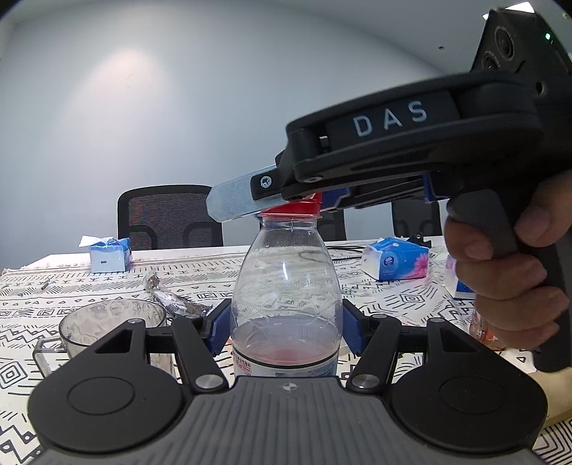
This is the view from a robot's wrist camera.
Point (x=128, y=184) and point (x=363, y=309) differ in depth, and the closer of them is point (x=363, y=309).
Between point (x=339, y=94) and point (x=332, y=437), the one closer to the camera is point (x=332, y=437).
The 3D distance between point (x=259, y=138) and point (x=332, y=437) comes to 1.89 m.
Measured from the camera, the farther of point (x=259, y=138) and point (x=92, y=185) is point (x=259, y=138).
